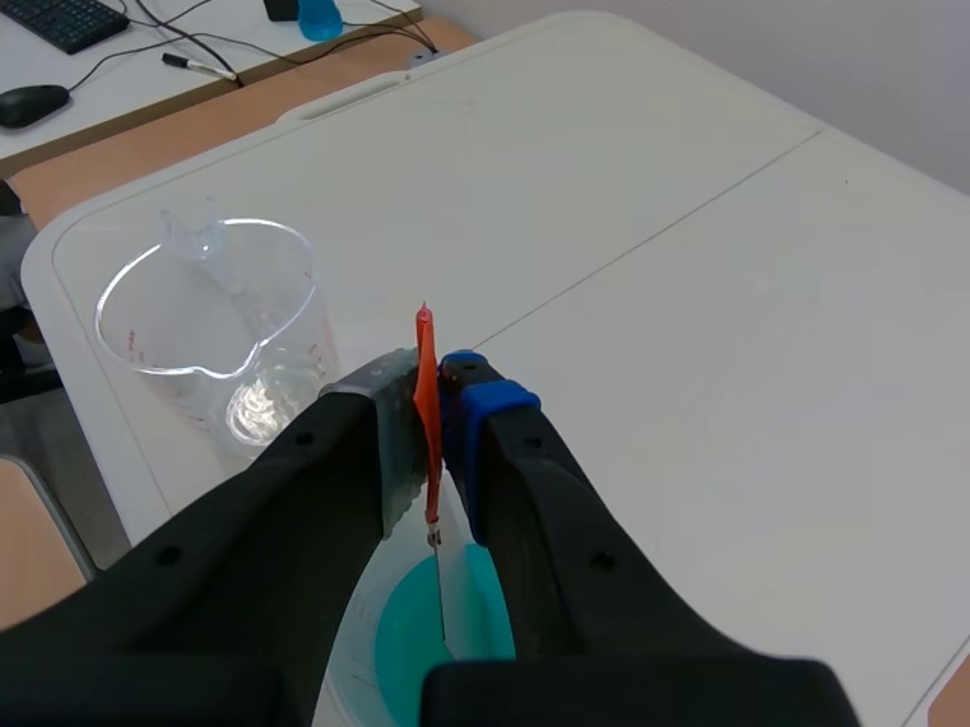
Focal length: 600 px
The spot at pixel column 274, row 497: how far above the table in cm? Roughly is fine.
21
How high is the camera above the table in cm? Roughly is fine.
28
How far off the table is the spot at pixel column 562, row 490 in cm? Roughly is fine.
21
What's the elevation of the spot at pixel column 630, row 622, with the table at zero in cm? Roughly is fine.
22
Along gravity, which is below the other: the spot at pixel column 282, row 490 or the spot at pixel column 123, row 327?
spot at pixel column 123, row 327
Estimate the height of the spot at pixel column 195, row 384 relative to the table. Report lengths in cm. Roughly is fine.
8
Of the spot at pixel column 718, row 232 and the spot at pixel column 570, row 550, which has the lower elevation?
spot at pixel column 718, row 232
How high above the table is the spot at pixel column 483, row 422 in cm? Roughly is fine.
20
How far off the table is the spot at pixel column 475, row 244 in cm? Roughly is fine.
0
